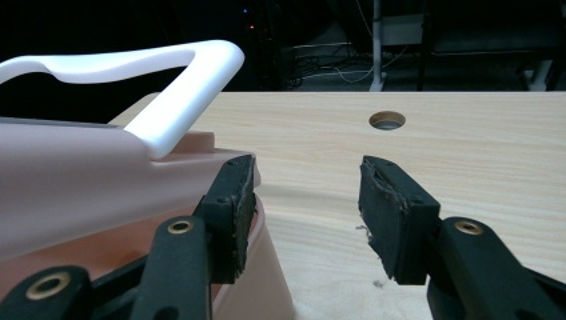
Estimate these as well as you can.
[INFO] depth at the spot at (342, 227): 11.5 inches
[INFO] the spot at (357, 56) observed depth: 81.3 inches
[INFO] the spot at (410, 279) depth from viewpoint: 2.9 inches
[INFO] sensor-to-spot at (310, 194) distance: 13.2 inches
[INFO] range the spot at (342, 227) to the spot at (310, 194): 2.3 inches
[INFO] nearer item, the spot at (537, 234) vs the spot at (401, 16): The spot at (537, 234)
